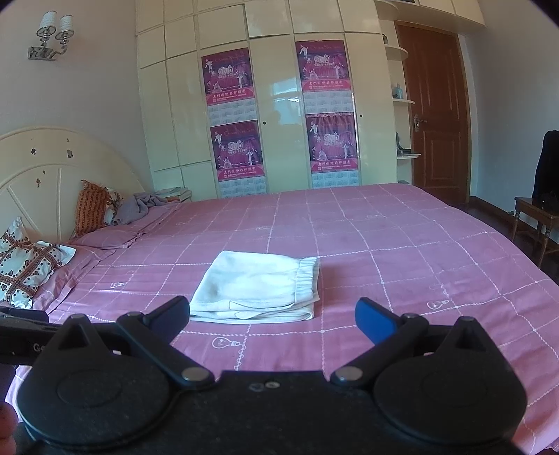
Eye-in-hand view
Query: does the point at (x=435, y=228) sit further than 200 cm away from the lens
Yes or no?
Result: No.
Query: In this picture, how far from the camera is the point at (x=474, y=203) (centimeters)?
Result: Somewhere near 231 cm.
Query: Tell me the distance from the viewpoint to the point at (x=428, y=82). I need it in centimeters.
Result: That's 197 cm.
